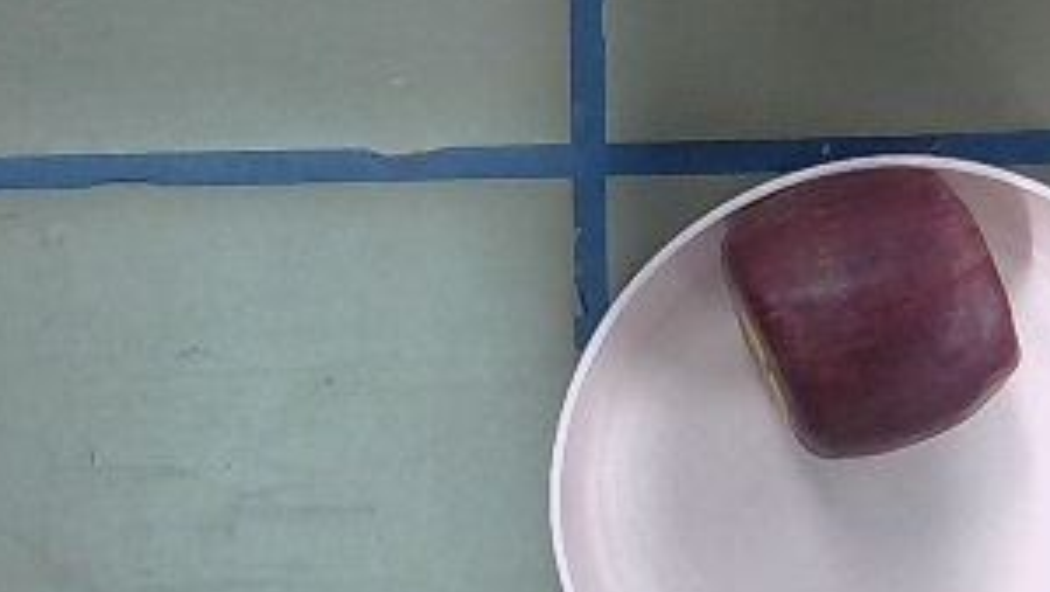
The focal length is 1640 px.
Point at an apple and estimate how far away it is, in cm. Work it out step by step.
Pixel: (862, 278)
Endpoints: (829, 176), (917, 438)
Size in pixels = sqrt((917 - 829)**2 + (438 - 176)**2) = 276 px
Physical size ~ 7.2 cm
Depth = focal length * physical size / size in pixels = 1640 * 7.2 / 276 = 42.8 cm
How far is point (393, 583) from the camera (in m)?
0.501
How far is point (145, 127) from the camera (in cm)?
47.0
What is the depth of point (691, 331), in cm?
48.1
